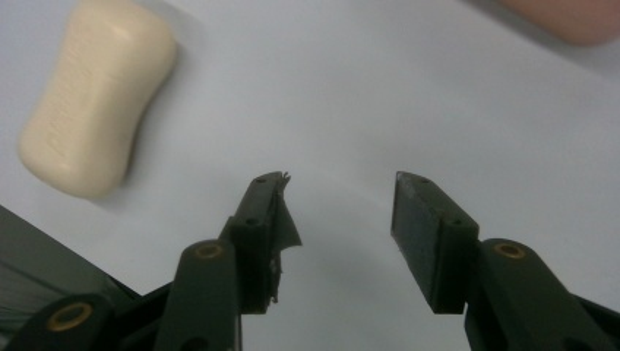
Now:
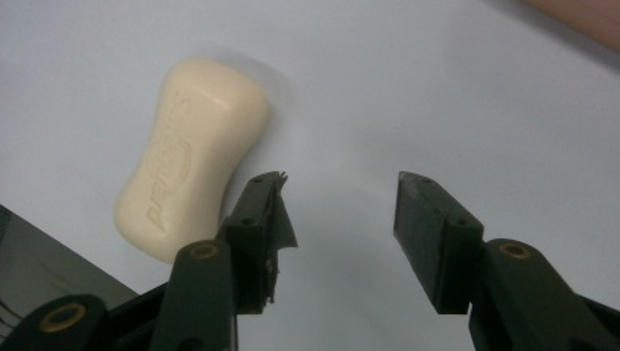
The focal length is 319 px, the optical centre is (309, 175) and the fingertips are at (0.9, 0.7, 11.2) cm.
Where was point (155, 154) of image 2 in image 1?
[58, 82]
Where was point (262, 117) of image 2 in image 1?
[169, 53]
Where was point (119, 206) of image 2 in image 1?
[22, 136]
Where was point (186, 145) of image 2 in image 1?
[87, 73]
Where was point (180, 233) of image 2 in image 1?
[81, 161]
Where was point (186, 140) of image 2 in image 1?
[88, 67]
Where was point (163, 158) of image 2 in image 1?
[64, 86]
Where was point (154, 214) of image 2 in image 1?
[54, 140]
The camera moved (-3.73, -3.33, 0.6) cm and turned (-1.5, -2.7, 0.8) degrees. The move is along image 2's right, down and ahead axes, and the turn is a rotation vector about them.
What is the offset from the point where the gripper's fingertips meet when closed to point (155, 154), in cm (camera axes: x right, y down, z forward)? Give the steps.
Same point in image 1: (58, 82)
Lens distortion: small
With the camera's turn undone = (58, 82) rotated by (1.5, 2.7, -0.8) degrees = (78, 80)
Disparity in x = 78 - 155 = -77 px
Pixels from centre = 78 - 309 = -231 px
Depth = (focal length * move right - pixels from centre * move ahead) / disparity = (319 * (-3.73) - (-231) * 0.6) / (-77) = (-1189.87 - (-138.6)) / (-77) = -1051.27 / (-77) = 13.7 cm
Right of the camera = (x - centre x) * depth / focal length = (155 - 309) * 13.7 / 319 = -6.6 cm
Down from the camera = (y - centre y) * depth / focal length = (154 - 175) * 13.7 / 319 = -0.9 cm
Offset = (right, down, depth) - fingertips = (-6.6, -0.9, 13.7) - (0.9, 0.7, 11.2) = (-7.5, -1.6, 2.5) cm
If I closed now, would that point be between the fingertips? no
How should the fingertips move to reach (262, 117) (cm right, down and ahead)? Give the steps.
Same point in image 1: (169, 53)
Lens distortion: small
With the camera's turn undone = (169, 53) rotated by (1.5, 2.7, -0.8) degrees = (184, 48)
Disparity in x = 184 - 262 = -78 px
Pixels from centre = 184 - 309 = -125 px
Depth = (focal length * move right - pixels from centre * move ahead) / disparity = (319 * (-3.73) - (-125) * 0.6) / (-78) = (-1189.87 - (-75)) / (-78) = -1114.87 / (-78) = 14.3 cm
Right of the camera = (x - centre x) * depth / focal length = (262 - 309) * 14.3 / 319 = -2.1 cm
Down from the camera = (y - centre y) * depth / focal length = (117 - 175) * 14.3 / 319 = -2.6 cm
Offset = (right, down, depth) - fingertips = (-2.1, -2.6, 14.3) - (0.9, 0.7, 11.2) = (-3.0, -3.3, 3.1) cm
If I closed now, would that point be between the fingertips? no
